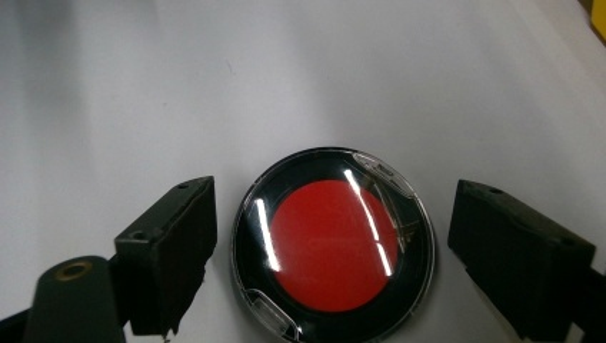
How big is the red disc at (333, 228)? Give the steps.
Physical size ≈ 3.9 cm
Edges: (333, 180), (333, 310)
Size in pixels = 310 − 180 = 130 px
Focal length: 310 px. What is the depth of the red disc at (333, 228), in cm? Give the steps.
Depth = focal length × physical size ÷ size in pixels = 310 × 3.9 ÷ 130 = 9.3 cm
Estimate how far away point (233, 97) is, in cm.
12.2
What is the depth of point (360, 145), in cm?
11.4
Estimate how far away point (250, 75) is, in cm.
12.5
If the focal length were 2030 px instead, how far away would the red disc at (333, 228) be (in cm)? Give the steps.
Depth = focal length × physical size ÷ size in pixels = 2030 × 3.9 ÷ 130 = 60.9 cm
